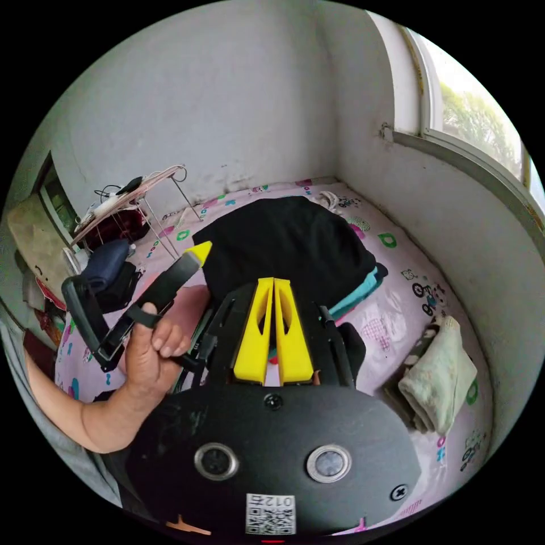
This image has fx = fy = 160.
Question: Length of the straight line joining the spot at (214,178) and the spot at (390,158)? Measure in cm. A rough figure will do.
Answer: Straight line: 129 centimeters.

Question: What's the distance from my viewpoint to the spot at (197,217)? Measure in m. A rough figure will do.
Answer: Roughly 1.12 meters from the viewpoint.

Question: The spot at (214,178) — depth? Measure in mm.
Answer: Its depth is about 1151 millimeters.

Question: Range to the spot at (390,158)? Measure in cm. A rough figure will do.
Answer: 59 centimeters.

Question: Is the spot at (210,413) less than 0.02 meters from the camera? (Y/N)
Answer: N

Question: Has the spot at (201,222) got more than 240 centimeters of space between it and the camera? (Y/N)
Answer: N

